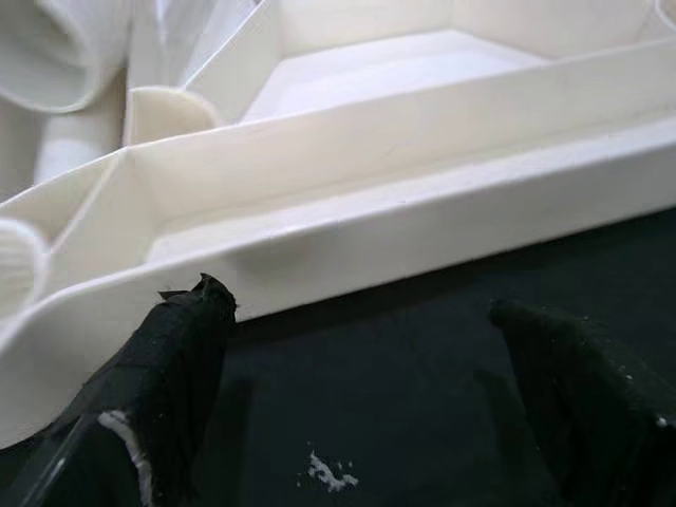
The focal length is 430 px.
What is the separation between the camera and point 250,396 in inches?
4.76

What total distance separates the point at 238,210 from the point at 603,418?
14.1 cm

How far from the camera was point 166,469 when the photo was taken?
0.218 feet

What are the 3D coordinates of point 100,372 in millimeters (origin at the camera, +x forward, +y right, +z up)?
(68, -38, -18)

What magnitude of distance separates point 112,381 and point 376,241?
7.3cm

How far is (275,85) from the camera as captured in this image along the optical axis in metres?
0.267

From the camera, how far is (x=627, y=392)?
62mm

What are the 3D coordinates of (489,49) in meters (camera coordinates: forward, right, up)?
(0.283, 0.097, 0.136)

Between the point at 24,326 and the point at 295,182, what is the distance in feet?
0.343

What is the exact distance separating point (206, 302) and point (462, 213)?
2.78 inches

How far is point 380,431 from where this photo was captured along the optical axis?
11.3 cm

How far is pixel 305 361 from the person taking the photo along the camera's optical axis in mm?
127

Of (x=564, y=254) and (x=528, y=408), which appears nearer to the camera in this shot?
(x=528, y=408)

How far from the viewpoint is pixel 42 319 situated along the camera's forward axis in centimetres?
9.2

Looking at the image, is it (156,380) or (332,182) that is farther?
(332,182)

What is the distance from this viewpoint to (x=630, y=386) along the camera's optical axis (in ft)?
0.203

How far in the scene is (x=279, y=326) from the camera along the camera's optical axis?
0.135 meters

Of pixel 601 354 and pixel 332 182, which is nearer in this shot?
pixel 601 354

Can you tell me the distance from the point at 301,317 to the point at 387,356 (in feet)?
0.097

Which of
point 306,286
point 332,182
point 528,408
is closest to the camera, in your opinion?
point 528,408

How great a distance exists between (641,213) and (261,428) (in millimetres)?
144

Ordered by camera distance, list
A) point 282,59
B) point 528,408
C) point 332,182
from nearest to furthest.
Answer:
1. point 528,408
2. point 332,182
3. point 282,59

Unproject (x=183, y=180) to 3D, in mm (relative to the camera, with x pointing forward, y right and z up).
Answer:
(158, -58, 28)
